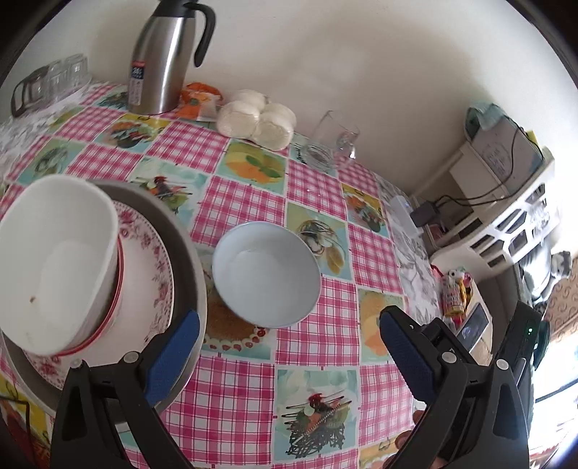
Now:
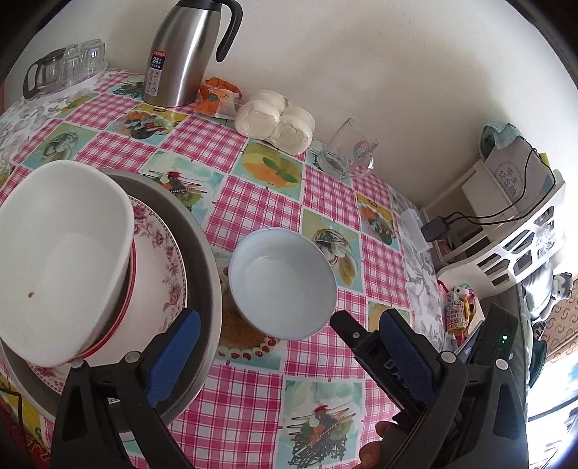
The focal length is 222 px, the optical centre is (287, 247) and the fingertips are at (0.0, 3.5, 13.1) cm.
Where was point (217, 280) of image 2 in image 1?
[201, 275]
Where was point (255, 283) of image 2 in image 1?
[240, 276]
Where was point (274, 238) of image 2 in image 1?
[257, 232]
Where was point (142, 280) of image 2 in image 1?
[132, 279]
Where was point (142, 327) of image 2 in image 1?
[134, 322]
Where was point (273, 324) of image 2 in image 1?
[261, 315]
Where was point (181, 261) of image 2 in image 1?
[167, 259]
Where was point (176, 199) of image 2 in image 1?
[161, 203]
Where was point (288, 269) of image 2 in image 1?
[272, 261]
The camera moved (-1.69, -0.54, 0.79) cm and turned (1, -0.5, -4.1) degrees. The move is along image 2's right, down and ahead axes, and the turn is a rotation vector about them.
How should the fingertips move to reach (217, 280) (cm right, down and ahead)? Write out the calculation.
Same point in image 1: (201, 275)
Lens distortion: too large to triangulate
Depth by eye ≈ 17.0 cm
Right of the camera ≈ -5.7 cm
Down from the camera ≈ 2.6 cm
Offset = (right, down, depth) - fingertips = (-5.7, 2.6, 17.0) - (0.0, 3.5, 13.1) = (-5.7, -0.9, 3.9) cm
Would closing now pinch that exact spot? no
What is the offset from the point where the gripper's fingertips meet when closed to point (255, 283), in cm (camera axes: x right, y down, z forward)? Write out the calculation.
Same point in image 1: (240, 276)
Lens distortion: too large to triangulate
Depth by eye ≈ 22.2 cm
Right of the camera = (x - centre x) × depth / focal length = (255 - 287) × 22.2 / 222 = -3.2 cm
Down from the camera = (y - centre y) × depth / focal length = (283 - 247) × 22.2 / 222 = 3.6 cm
Offset = (right, down, depth) - fingertips = (-3.2, 3.6, 22.2) - (0.0, 3.5, 13.1) = (-3.2, 0.1, 9.1) cm
Would closing now pinch that exact spot? no
